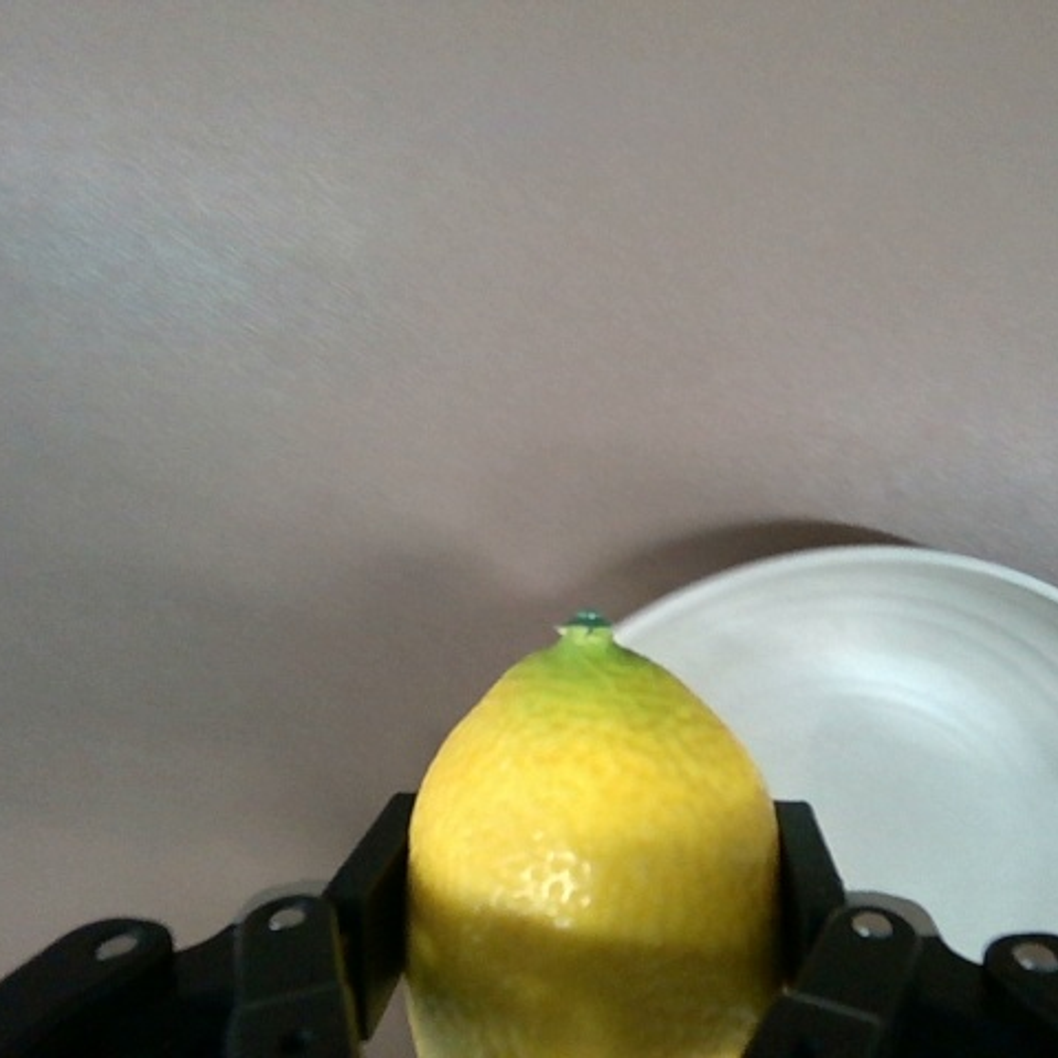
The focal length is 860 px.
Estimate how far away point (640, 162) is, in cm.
19.3
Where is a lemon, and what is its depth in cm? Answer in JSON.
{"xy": [591, 832], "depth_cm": 11.7}
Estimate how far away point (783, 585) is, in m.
0.194
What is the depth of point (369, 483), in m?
0.199
